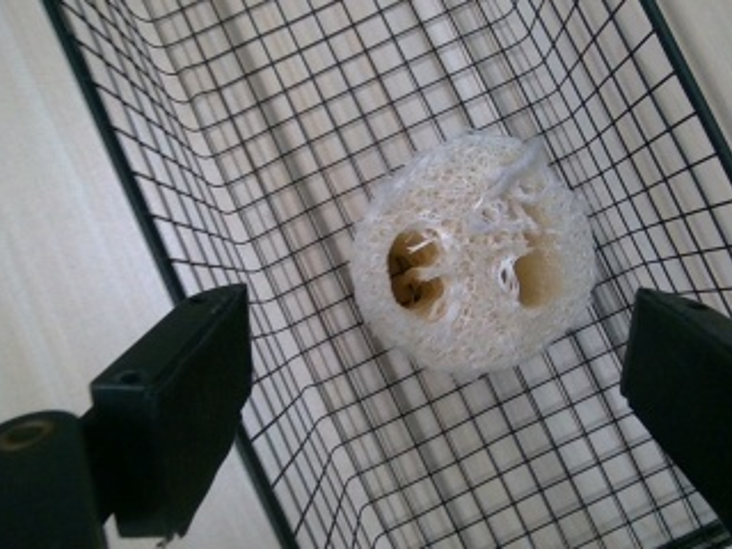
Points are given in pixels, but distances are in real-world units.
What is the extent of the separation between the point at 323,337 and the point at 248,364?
0.365 ft

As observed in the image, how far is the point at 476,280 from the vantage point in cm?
12.5

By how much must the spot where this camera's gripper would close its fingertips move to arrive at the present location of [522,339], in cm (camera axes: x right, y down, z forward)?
(2.7, 0.8, 1.5)

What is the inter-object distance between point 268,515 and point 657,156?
197mm

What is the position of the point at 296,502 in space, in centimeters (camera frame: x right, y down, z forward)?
(-2.8, 9.3, 20.3)

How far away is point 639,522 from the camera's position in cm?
19.6

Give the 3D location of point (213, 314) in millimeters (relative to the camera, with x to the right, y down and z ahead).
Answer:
(-25, 7, 84)

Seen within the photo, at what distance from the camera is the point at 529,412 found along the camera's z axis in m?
0.200

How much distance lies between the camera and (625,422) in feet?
0.649

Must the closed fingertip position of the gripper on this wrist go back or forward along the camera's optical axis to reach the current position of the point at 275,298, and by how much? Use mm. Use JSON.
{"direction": "forward", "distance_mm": 96}

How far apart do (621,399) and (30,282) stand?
25.2 cm

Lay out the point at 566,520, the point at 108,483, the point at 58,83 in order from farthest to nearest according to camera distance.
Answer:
the point at 58,83, the point at 566,520, the point at 108,483

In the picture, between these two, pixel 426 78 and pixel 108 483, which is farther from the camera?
pixel 426 78

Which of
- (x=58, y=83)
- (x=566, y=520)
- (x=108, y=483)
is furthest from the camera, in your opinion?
(x=58, y=83)

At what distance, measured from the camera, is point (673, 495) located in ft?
0.642

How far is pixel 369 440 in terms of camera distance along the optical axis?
20.4 cm

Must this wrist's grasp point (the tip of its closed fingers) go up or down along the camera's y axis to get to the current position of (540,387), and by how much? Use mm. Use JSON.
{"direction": "down", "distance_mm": 38}

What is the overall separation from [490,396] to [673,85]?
0.150 meters

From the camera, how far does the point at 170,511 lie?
6.8 centimetres

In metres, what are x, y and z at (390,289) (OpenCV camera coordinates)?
(0.006, 0.004, 0.125)

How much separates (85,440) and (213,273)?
150 mm

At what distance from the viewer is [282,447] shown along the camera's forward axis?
20.6 cm

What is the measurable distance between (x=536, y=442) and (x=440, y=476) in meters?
0.042

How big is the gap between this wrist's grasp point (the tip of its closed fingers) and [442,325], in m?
0.016

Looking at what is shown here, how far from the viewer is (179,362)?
0.231ft

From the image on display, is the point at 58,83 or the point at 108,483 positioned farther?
the point at 58,83

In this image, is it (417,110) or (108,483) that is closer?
(108,483)
